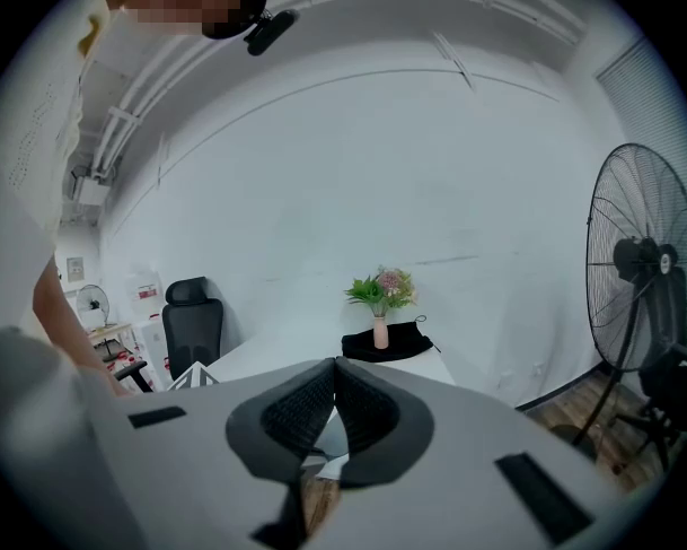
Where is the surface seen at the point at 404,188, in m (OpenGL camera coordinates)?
(0.261, 0.369, -0.660)

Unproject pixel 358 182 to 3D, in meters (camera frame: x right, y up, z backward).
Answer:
(0.066, 0.404, -0.689)

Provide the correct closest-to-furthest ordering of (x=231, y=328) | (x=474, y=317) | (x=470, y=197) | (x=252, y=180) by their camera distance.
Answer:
(x=470, y=197) < (x=474, y=317) < (x=252, y=180) < (x=231, y=328)

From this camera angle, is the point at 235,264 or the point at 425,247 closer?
the point at 425,247

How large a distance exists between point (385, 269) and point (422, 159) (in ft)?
1.696

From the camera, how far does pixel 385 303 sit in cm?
61.3

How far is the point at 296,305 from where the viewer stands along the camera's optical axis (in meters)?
0.804

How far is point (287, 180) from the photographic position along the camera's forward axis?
740mm

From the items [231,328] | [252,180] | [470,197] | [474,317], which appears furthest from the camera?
[231,328]

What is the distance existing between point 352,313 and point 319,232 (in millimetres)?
395

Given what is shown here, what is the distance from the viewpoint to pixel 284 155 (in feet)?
2.386

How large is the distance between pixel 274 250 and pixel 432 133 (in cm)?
93.5

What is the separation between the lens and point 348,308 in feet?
2.500

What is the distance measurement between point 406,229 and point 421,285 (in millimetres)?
242

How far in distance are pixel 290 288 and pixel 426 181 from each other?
0.789m

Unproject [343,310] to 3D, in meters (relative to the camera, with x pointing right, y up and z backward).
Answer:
(0.000, -0.159, -0.766)

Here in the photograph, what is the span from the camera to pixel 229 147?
77.6 centimetres

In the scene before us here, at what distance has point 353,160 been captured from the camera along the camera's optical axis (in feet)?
2.230

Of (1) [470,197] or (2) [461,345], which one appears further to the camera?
(2) [461,345]

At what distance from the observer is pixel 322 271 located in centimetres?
76.2

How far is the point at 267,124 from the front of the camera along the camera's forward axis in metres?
0.720

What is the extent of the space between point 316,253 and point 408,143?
0.656 meters

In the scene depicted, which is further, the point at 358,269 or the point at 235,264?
the point at 235,264
